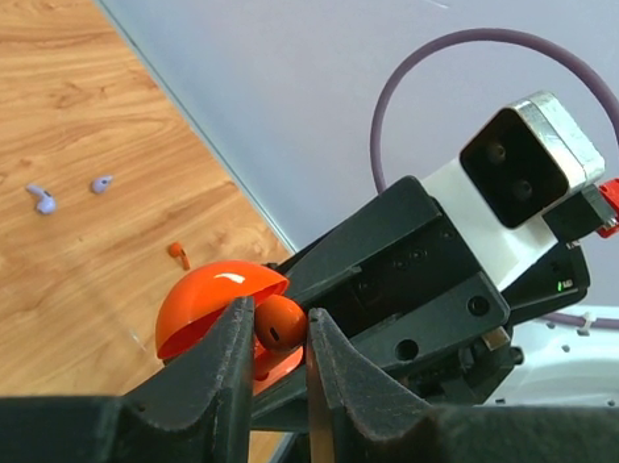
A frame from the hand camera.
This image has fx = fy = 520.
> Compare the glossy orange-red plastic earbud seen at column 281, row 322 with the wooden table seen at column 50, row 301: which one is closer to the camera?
glossy orange-red plastic earbud
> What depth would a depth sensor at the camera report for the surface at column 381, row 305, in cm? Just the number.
22.3
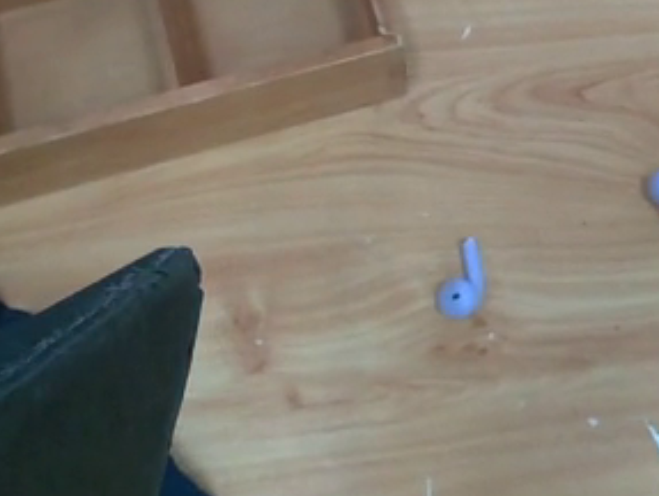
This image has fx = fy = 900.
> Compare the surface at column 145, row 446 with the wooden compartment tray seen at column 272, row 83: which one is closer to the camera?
surface at column 145, row 446
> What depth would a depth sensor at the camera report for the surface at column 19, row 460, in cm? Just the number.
9.7
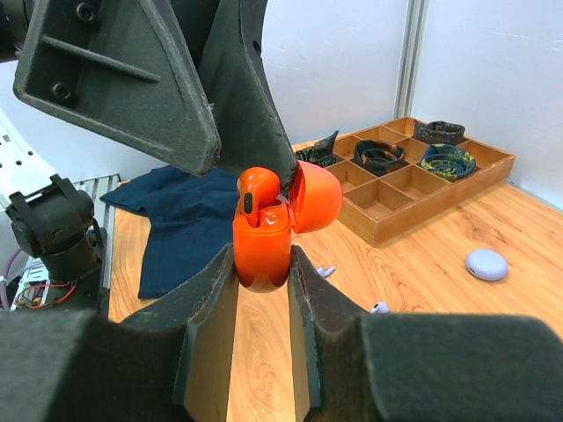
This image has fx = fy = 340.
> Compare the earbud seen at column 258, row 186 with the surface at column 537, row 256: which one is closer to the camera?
earbud seen at column 258, row 186
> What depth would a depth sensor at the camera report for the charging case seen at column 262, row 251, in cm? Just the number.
11.2
